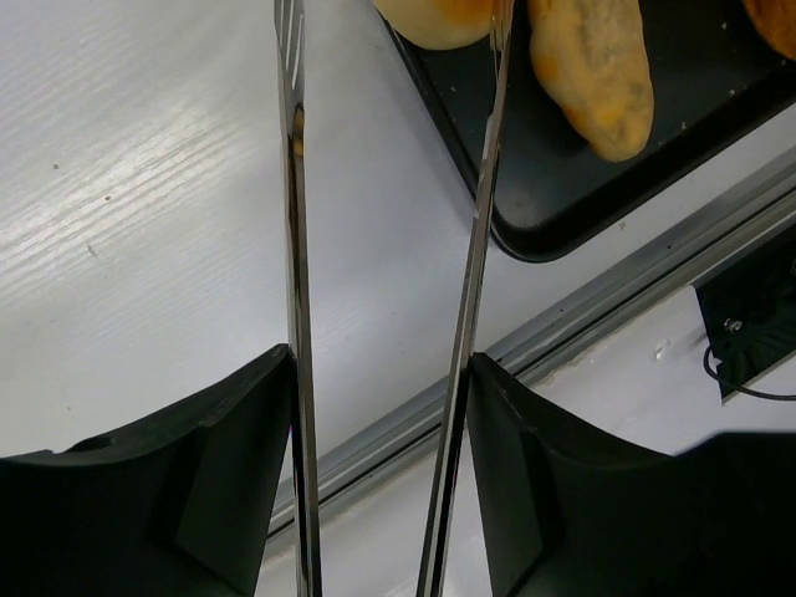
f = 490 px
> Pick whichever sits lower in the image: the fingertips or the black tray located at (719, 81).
the fingertips
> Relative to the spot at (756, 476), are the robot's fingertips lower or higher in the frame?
higher
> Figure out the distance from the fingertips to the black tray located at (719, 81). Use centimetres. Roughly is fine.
31
